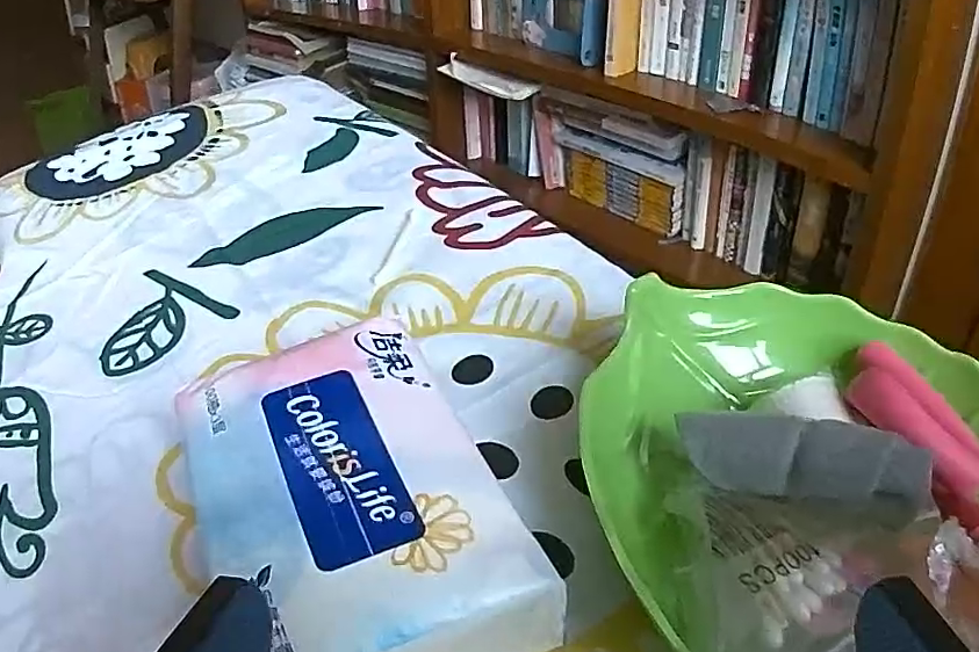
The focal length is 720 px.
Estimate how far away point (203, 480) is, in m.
0.20
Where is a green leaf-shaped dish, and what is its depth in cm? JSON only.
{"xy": [695, 350], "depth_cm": 27.3}
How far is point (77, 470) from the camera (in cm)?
24.8
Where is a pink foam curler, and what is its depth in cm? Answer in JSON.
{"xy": [888, 392], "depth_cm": 23.0}
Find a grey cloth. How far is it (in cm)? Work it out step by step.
Pixel: (740, 450)
Edges: (799, 497), (808, 419)
Apparent span = sqrt((808 - 799)**2 + (497 - 419)**2) = 79 px
Real span ~ 2.4 cm
Distance from the camera = focal length * real span / apparent span = 720 * 2.4 / 79 = 21.9 cm
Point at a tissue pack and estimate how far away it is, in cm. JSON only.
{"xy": [340, 482], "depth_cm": 19.5}
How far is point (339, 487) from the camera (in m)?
0.19
